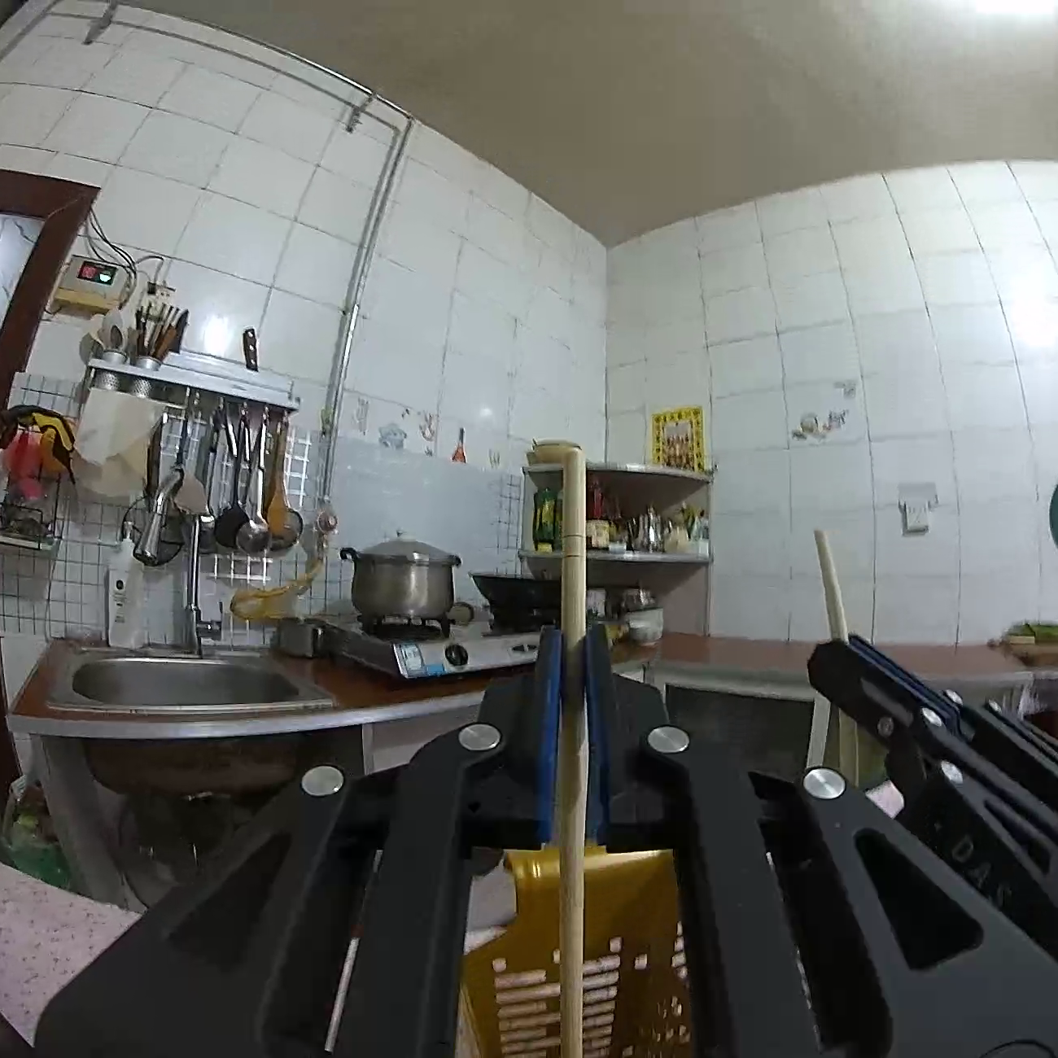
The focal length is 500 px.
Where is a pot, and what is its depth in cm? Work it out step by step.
Position in the image: (402, 578)
Opposite edges: (400, 537), (400, 617)
Size in pixels = 617 - 537 = 80 px
Real size: about 17.6 cm
Distance from the camera = focal length * real size / size in pixels = 500 * 17.6 / 80 = 110.0 cm
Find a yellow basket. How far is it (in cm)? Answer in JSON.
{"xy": [651, 946], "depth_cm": 13.9}
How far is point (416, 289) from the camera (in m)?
1.510
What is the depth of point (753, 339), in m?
1.891
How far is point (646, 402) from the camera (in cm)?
219.8
